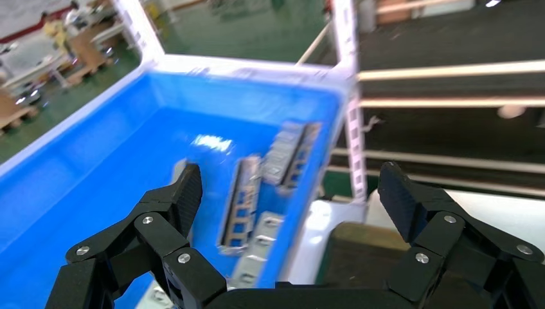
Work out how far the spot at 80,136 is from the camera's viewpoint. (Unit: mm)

About 425 mm.

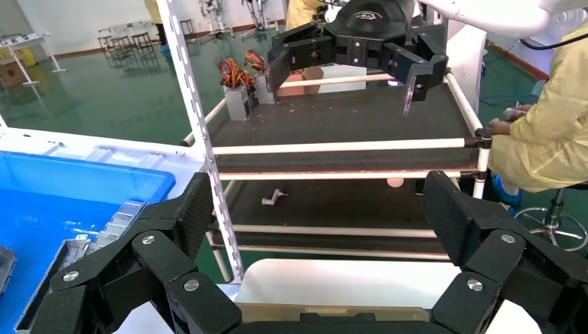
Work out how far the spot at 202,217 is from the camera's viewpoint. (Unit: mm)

About 142 mm.

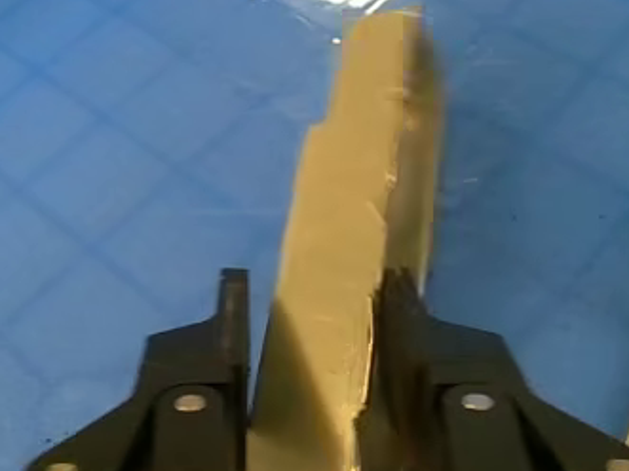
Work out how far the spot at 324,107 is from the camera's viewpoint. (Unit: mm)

About 240 mm.

